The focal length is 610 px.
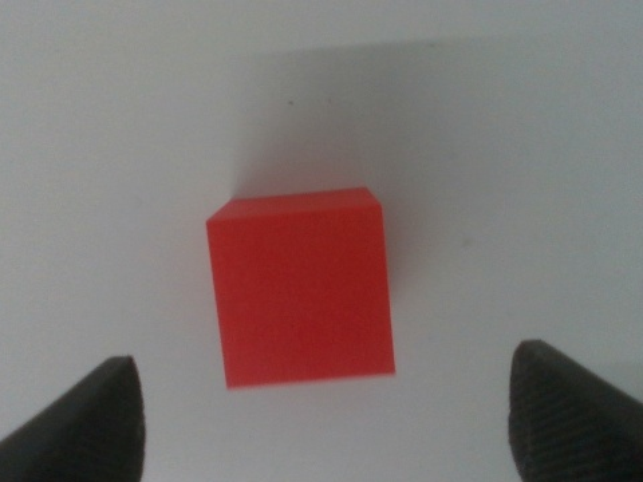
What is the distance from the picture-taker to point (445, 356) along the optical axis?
225mm

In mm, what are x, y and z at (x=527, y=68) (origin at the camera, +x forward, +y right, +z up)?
(210, 70, 59)

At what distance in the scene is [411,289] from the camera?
0.726 ft

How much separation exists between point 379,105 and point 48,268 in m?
0.132

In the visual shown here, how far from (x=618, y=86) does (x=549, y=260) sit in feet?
0.209

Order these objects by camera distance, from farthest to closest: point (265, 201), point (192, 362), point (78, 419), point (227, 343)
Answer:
point (192, 362)
point (265, 201)
point (227, 343)
point (78, 419)

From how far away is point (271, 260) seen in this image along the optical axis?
163 millimetres

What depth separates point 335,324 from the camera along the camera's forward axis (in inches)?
6.53

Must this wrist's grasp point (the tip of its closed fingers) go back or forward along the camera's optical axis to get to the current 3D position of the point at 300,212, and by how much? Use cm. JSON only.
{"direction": "forward", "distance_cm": 4.2}

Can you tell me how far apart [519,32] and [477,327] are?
0.104 meters

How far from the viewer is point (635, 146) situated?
21.3 centimetres

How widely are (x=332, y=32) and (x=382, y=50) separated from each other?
0.018 m

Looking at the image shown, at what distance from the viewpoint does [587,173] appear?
0.705 feet

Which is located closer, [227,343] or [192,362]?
[227,343]

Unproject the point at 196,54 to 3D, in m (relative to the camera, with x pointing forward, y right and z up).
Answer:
(0.208, -0.043, 0.064)

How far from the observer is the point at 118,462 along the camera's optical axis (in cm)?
10.5

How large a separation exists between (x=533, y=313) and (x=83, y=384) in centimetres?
16.8

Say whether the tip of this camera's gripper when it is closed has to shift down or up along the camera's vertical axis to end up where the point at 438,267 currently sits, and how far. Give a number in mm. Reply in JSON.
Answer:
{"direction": "up", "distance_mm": 22}

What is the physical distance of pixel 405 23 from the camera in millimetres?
207

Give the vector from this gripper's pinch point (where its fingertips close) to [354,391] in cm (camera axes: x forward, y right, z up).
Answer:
(10.8, 1.0, -2.5)

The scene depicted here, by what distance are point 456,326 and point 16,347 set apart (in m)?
0.162

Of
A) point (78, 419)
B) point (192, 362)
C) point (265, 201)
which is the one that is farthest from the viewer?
point (192, 362)

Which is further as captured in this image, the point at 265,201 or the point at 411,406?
the point at 411,406

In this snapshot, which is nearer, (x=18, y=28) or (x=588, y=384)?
(x=588, y=384)

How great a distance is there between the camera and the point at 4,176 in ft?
0.697

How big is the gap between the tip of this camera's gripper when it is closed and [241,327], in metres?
0.053

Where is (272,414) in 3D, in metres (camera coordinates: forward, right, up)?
(0.228, -0.018, -0.065)
